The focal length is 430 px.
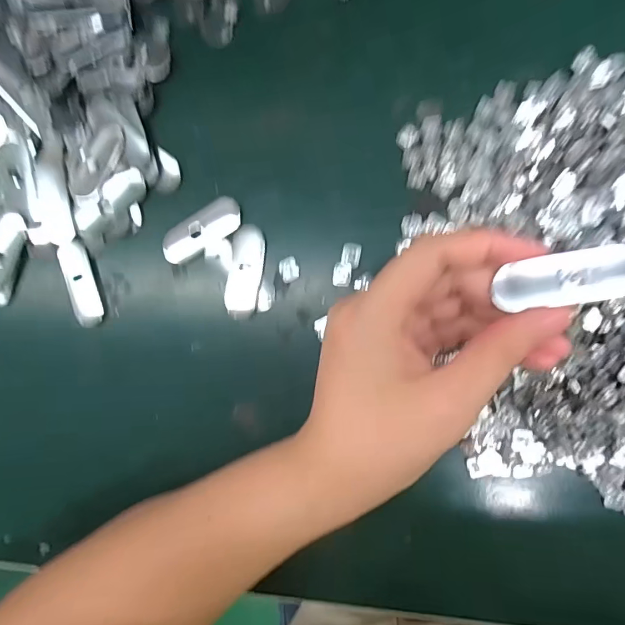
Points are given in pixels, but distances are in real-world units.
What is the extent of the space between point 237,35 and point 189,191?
0.096m

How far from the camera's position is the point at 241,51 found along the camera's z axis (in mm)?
257

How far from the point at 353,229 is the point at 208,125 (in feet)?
0.349

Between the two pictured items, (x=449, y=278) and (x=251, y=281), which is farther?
(x=251, y=281)

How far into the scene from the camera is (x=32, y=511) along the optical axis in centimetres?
28.2

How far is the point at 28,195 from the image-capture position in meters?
0.264

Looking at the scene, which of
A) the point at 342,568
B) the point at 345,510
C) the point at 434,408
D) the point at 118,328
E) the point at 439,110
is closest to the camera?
the point at 434,408

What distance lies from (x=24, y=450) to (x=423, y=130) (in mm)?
317

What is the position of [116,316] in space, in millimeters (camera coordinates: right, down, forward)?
(-120, 2, 267)

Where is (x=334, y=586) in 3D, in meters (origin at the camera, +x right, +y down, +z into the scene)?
(0.016, 0.199, 0.314)

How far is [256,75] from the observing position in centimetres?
25.6

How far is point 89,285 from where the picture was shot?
267 mm

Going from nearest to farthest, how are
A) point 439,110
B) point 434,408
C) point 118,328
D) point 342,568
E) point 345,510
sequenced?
1. point 434,408
2. point 345,510
3. point 439,110
4. point 118,328
5. point 342,568

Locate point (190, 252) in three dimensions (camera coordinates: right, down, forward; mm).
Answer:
(-72, -35, 256)

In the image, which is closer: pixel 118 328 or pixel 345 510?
pixel 345 510

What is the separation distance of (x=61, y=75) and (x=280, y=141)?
13.9 cm

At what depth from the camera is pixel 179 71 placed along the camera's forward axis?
25.9cm

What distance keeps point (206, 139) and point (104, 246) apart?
91 mm

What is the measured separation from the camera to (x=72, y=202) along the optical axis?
263 mm

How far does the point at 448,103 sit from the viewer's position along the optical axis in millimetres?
238

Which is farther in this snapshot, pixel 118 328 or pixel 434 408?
pixel 118 328

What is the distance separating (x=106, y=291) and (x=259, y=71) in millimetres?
161

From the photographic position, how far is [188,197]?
0.849ft
